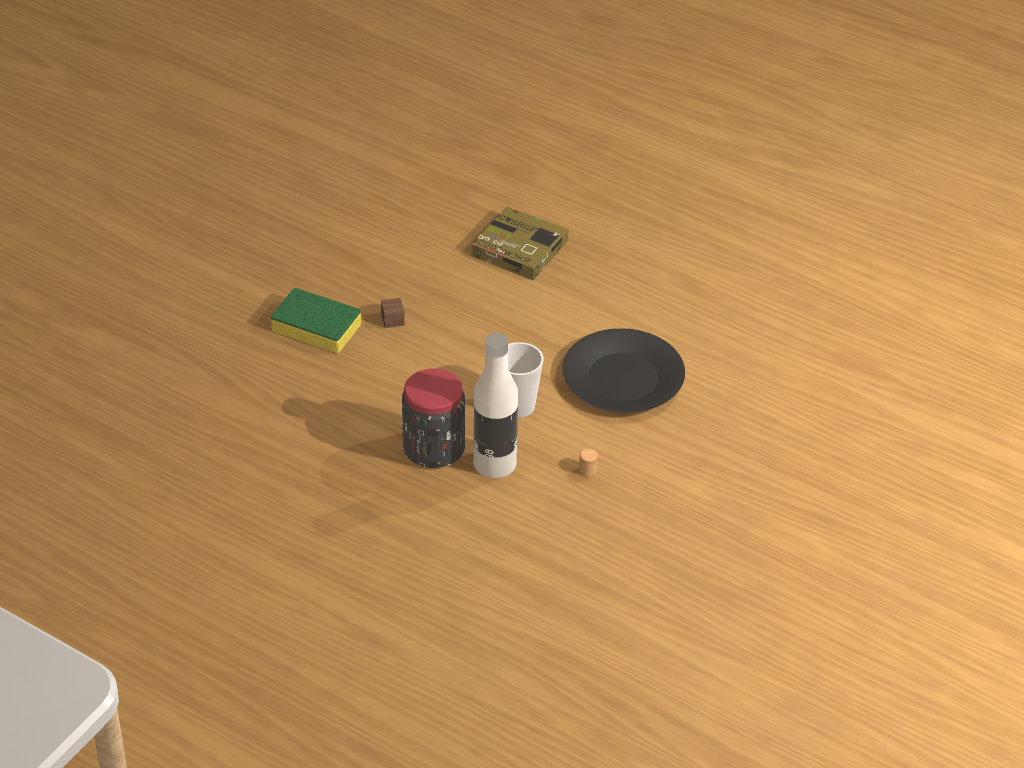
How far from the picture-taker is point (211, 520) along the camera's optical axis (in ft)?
10.225

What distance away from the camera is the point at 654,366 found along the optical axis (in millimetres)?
3344

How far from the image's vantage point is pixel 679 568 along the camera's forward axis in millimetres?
3066

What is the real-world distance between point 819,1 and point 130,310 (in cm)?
138.7

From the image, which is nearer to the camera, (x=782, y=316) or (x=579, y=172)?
(x=782, y=316)

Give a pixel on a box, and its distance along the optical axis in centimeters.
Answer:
[519, 243], 350.7 centimeters

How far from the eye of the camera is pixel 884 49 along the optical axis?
3933 millimetres

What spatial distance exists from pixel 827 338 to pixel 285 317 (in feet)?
2.628

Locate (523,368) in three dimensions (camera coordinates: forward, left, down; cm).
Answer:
(327.0, -1.6, -2.2)

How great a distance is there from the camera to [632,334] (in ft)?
11.078

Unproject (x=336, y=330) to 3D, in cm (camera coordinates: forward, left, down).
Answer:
(335.2, 25.6, -7.8)

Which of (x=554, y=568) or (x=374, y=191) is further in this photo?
(x=374, y=191)

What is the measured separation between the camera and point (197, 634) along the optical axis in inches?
116.97

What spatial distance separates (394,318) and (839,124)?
875 mm

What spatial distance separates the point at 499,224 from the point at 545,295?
0.507 feet

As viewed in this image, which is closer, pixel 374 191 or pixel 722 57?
pixel 374 191

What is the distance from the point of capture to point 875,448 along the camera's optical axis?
3.235m

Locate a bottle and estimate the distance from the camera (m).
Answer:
(495,412), 3.095 m

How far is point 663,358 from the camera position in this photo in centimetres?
334.6
